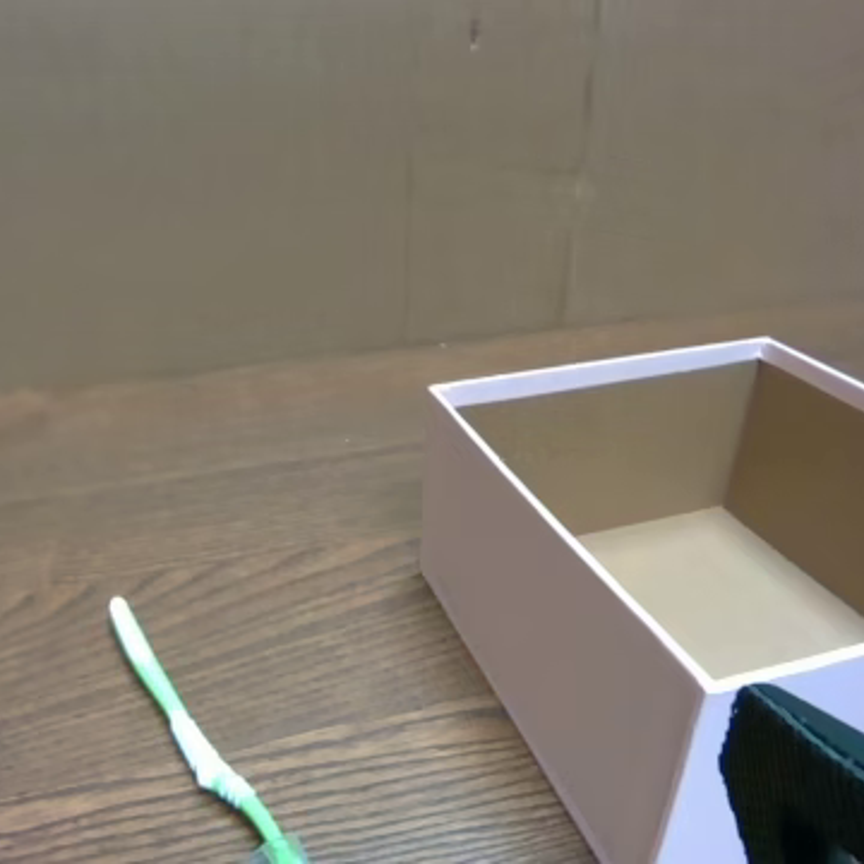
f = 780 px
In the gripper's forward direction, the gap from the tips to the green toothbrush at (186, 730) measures 14.5 cm.
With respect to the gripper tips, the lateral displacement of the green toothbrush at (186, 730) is 6.2 cm to the left.
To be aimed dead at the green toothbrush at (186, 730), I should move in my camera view down.
